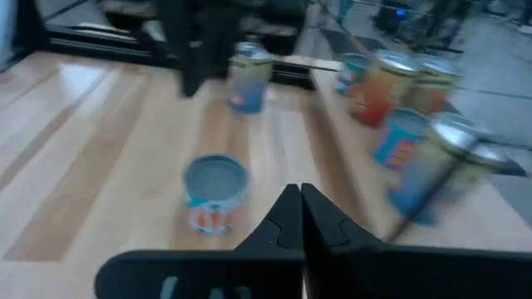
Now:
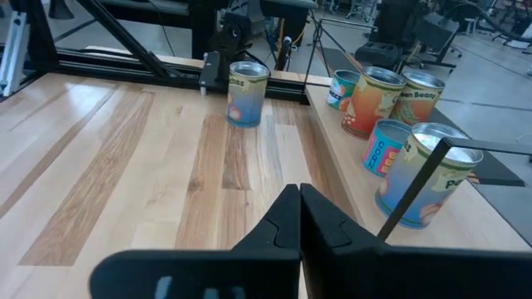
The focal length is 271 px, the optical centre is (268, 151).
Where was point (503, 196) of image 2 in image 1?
[504, 186]
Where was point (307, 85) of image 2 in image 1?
[312, 69]
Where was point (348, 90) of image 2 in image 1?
[358, 76]
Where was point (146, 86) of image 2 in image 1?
[143, 67]
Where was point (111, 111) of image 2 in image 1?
[106, 94]
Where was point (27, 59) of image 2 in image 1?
[15, 36]
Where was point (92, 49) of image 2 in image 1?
[86, 26]
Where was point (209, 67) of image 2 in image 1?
[207, 47]
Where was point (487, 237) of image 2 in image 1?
[503, 236]
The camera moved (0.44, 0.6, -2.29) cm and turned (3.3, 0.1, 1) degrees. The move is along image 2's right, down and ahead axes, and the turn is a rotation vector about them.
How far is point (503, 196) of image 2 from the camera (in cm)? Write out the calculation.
Match in image 1: (504, 186)
Lens distortion: small
Without the rotation = (504, 186) rotated by (-3.3, -0.1, -1) degrees = (506, 198)
Shift in x = 506 − 503 = 3 px, too small to triangulate
Depth ≈ 183.2 cm
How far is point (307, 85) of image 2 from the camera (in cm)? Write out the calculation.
Match in image 1: (312, 69)
Lens distortion: small
Without the rotation = (312, 69) rotated by (-3.3, -0.1, -1) degrees = (310, 85)
Shift in x = 310 − 307 = 3 px, too small to triangulate
Depth ≈ 59.4 cm
